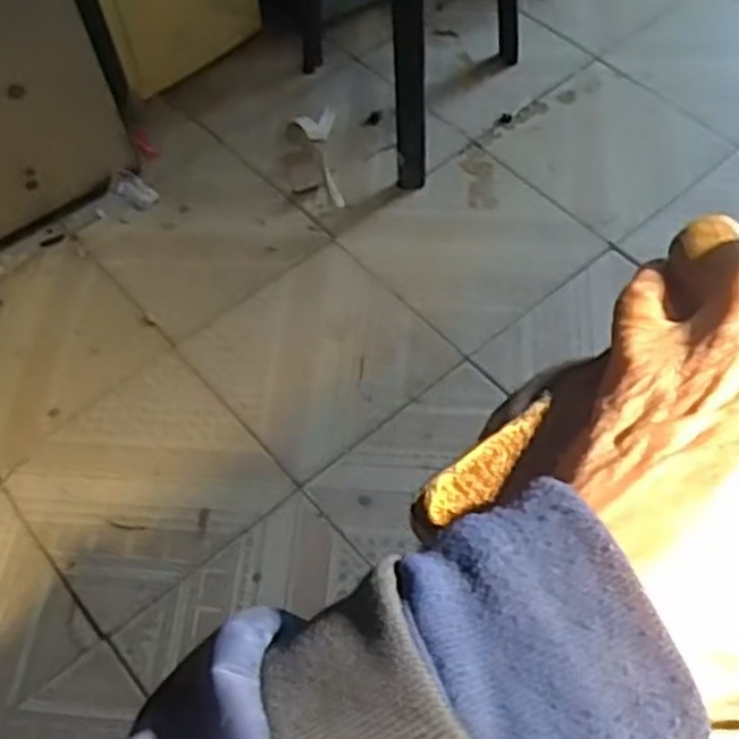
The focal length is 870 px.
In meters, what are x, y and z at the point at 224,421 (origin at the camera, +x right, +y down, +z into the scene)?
(-0.184, 0.066, 1.101)

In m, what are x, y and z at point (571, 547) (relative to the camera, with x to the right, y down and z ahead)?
(0.046, 0.040, 0.197)

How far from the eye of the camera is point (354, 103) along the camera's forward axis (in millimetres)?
1397

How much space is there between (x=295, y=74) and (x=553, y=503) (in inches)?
50.99

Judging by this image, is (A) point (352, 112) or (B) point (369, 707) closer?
(B) point (369, 707)

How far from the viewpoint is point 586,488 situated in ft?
0.702

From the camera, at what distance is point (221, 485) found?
105.5 centimetres

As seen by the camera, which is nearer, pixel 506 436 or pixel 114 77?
pixel 506 436

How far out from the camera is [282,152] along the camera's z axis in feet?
4.169

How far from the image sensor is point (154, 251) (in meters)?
1.217

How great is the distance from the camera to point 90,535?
1001 mm

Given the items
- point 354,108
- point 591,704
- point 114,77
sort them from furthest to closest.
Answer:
point 354,108 > point 114,77 > point 591,704

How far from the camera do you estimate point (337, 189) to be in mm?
1287

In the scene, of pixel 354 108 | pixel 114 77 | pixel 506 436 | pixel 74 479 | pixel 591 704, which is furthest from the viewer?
pixel 354 108

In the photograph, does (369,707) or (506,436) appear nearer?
(369,707)

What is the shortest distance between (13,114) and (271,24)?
1.620 feet

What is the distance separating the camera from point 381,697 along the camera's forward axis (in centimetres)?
18.6

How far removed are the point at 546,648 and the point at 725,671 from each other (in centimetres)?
3.8

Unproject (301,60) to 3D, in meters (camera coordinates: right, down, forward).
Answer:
(-0.109, -0.493, 1.403)

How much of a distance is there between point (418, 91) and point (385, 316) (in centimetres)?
30.4

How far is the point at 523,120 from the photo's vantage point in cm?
134.5

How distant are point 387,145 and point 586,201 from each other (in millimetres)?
316

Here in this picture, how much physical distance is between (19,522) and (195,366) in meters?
0.289
